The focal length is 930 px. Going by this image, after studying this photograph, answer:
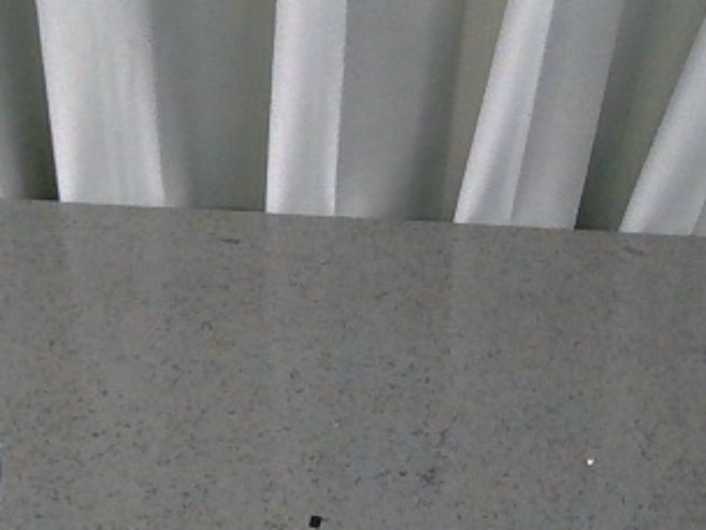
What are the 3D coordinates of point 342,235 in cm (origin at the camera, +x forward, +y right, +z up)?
(65.4, -0.8, 2.1)

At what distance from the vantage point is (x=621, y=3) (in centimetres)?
58.3

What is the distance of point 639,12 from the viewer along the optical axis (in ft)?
1.99

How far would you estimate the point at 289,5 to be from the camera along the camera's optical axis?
58.6 centimetres

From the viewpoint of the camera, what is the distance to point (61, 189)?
2.226 ft

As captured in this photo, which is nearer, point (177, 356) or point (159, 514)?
point (159, 514)

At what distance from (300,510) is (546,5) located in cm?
33.7

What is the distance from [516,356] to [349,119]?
200 mm

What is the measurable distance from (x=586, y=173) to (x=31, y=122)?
403 mm

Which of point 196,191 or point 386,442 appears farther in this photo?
point 196,191

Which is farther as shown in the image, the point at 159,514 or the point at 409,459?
the point at 409,459

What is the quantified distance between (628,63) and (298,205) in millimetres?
247

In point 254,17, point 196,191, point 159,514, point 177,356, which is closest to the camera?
point 159,514

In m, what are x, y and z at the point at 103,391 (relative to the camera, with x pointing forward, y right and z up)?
(0.496, -0.135, -0.069)

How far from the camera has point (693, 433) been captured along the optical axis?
1.638 feet

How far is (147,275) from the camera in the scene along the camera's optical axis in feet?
1.97

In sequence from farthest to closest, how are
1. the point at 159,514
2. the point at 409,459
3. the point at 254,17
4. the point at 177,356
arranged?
the point at 254,17
the point at 177,356
the point at 409,459
the point at 159,514

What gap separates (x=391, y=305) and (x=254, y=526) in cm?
19.7

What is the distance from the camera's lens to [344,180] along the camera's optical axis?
0.67 meters

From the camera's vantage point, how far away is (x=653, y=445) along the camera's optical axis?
0.49 m

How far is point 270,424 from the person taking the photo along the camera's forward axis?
48.3 centimetres

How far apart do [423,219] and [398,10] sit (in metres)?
0.17

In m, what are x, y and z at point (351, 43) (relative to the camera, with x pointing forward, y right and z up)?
(0.596, -0.001, 0.143)
